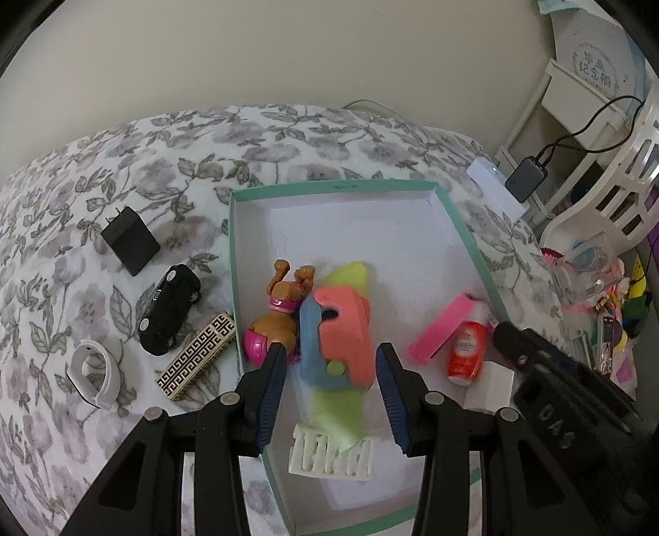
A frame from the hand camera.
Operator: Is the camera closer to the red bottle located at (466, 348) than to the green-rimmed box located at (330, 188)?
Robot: yes
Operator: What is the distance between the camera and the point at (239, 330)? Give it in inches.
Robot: 6.7 in
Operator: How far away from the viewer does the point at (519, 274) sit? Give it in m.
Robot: 0.274 m
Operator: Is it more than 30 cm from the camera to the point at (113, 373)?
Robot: no
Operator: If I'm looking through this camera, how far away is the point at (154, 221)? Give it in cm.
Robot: 23.1 cm
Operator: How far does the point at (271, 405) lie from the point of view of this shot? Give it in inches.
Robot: 3.3 in
